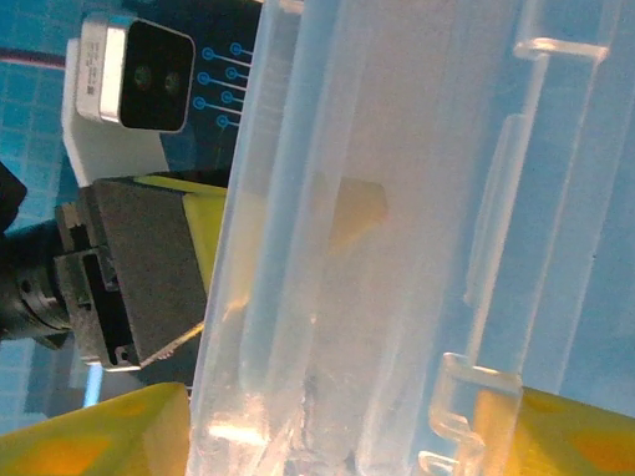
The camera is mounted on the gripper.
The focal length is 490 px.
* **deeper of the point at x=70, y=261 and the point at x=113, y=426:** the point at x=70, y=261
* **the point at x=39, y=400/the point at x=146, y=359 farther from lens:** the point at x=39, y=400
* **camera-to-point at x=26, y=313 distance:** 22 cm
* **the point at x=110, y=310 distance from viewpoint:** 17 cm
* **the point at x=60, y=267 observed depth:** 18 cm
